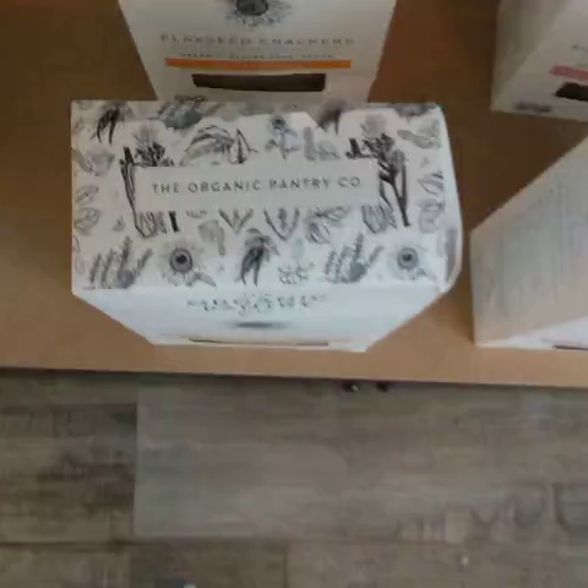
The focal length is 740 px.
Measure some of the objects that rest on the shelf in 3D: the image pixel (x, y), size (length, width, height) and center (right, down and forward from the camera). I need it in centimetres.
1. white cardboard box: [196, 222]; [12.2, 6.4, 19.3]; [-1.5, -1.2, 32.2] cm

